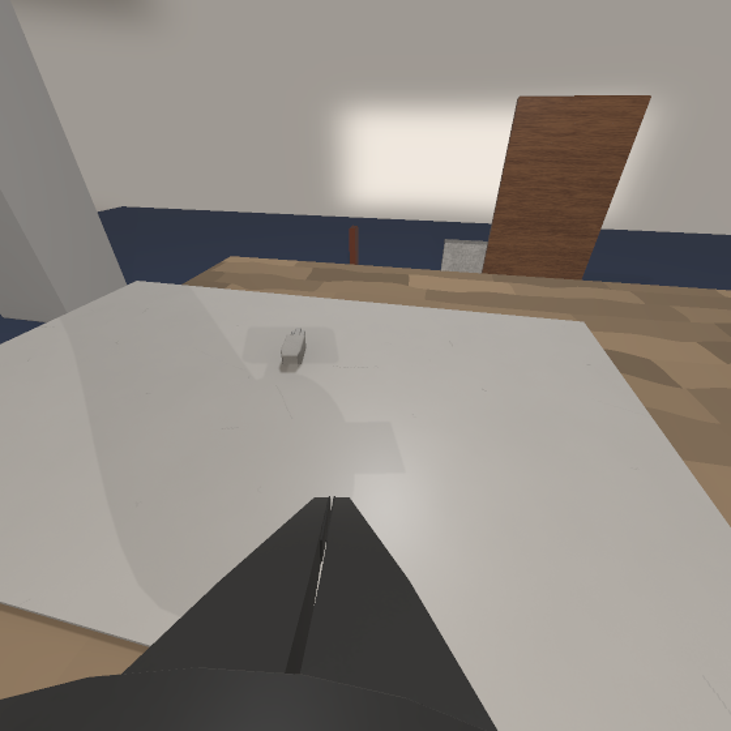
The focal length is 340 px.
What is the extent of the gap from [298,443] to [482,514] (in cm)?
11.1

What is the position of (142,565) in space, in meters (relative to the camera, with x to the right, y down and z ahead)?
(-0.099, 0.089, 0.149)

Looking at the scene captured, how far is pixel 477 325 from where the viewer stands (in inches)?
13.39

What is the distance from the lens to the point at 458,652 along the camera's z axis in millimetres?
125

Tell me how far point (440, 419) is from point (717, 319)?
0.365 meters

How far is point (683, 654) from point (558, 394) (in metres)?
0.154

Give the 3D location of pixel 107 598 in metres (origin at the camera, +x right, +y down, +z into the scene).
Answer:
(-0.106, 0.096, 0.139)

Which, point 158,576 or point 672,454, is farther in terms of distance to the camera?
point 672,454

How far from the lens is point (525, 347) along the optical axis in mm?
305

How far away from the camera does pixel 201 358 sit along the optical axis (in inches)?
11.30

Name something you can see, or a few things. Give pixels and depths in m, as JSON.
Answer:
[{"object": "plug", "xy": [294, 347], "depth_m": 0.275}]

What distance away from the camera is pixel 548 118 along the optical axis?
1259 mm

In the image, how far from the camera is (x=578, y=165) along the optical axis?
1320mm

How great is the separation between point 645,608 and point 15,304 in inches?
110.67

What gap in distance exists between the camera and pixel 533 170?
1356 mm

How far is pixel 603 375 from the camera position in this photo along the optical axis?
0.271 meters

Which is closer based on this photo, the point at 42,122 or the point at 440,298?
the point at 440,298

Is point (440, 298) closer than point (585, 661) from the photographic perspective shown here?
No
